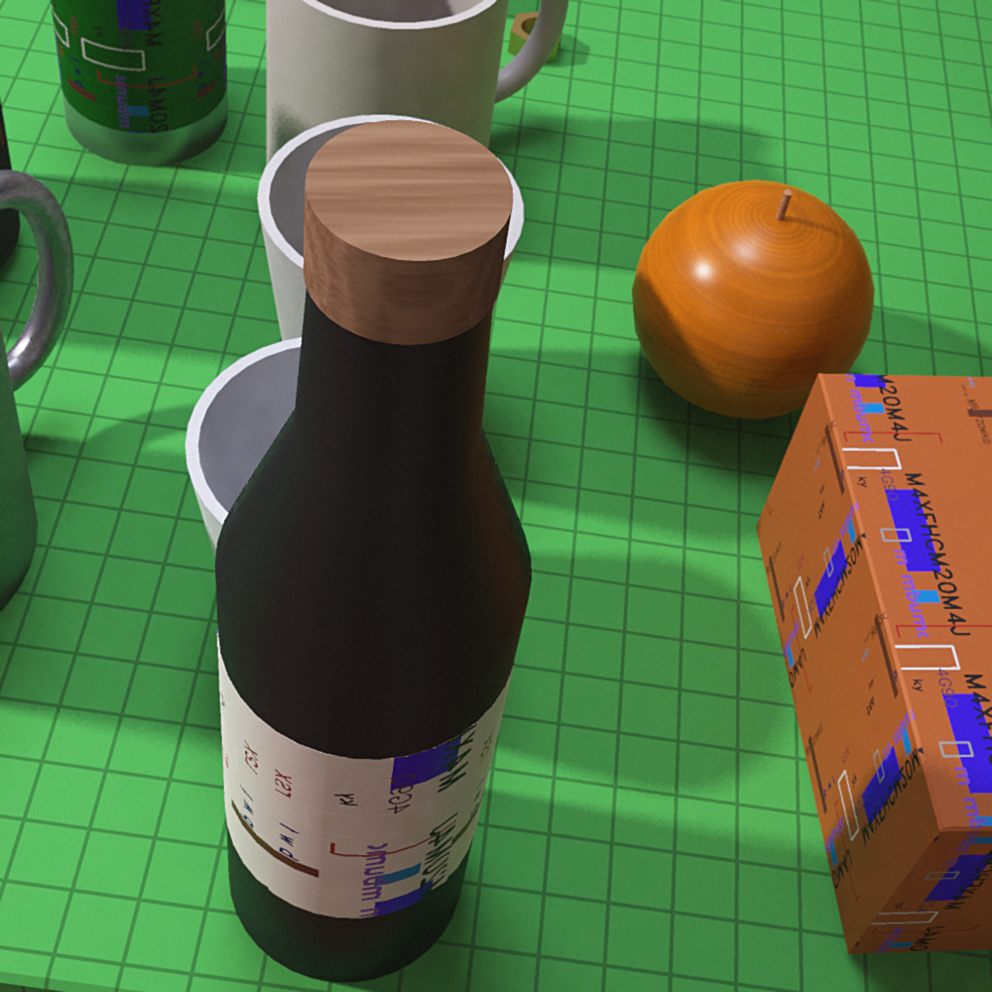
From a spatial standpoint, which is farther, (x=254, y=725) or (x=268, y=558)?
(x=254, y=725)

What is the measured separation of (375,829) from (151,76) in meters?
0.308

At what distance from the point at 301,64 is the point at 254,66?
0.110 metres

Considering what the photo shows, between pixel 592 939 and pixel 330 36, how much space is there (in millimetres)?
276

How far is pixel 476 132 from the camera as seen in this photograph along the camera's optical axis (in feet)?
1.746

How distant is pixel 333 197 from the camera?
22.6cm

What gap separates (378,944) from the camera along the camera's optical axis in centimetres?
37.6

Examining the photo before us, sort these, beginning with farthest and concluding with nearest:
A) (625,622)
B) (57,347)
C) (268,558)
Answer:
1. (57,347)
2. (625,622)
3. (268,558)

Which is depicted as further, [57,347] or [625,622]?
[57,347]

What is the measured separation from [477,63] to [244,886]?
269 millimetres

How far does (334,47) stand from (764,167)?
18.9cm

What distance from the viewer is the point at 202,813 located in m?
0.416

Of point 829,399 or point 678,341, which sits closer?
point 829,399

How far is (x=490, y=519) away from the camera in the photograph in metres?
0.279

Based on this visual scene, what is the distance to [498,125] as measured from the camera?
1.965ft

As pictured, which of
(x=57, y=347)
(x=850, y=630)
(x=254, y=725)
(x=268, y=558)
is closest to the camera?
(x=268, y=558)

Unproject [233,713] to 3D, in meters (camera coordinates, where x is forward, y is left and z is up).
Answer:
(0.317, 0.052, -0.043)

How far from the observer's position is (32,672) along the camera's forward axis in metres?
0.435

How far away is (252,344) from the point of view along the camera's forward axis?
0.517 meters

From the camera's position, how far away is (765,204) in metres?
0.482

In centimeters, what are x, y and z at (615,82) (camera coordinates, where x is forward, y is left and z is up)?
(62.3, -4.7, 16.1)

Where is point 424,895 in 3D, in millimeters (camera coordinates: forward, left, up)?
(365, 16, -91)

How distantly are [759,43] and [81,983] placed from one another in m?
0.452
